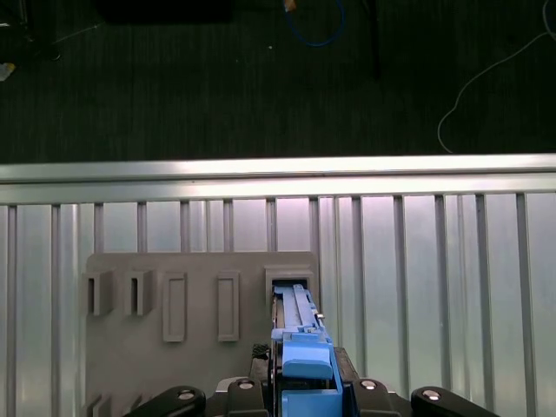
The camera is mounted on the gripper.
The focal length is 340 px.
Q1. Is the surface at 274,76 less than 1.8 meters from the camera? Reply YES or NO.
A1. YES

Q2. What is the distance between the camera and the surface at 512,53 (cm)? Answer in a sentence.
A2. The z-distance from the camera to the surface at 512,53 is 120.2 centimeters.

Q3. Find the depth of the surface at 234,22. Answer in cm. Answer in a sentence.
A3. The camera sees the surface at 234,22 at a depth of 117.4 centimeters.

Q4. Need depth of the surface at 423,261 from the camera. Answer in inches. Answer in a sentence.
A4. Along the camera's viewing axis, the surface at 423,261 is 12.7 inches out.

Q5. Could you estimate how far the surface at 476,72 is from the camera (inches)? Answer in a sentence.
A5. The camera sees the surface at 476,72 at a depth of 47.0 inches.

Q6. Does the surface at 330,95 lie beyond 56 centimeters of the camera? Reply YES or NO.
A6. YES

